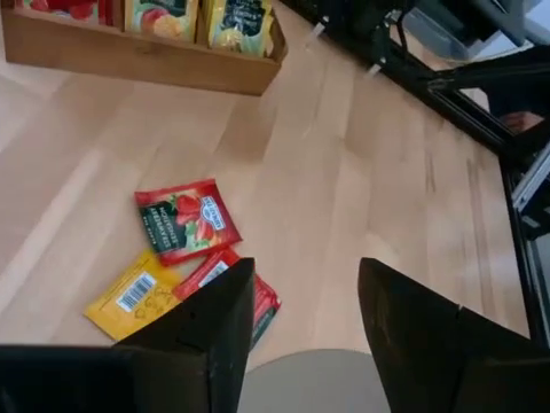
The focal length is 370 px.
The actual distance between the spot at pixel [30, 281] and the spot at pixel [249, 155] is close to twenty-two centimetres.
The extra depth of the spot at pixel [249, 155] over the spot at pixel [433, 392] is thirty-one centimetres.
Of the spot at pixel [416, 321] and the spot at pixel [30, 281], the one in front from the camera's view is the spot at pixel [416, 321].
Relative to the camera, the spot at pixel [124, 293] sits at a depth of twenty-five centimetres.
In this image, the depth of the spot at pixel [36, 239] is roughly twenty-five centimetres.
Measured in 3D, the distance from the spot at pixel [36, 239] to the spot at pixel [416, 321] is twenty-six centimetres.
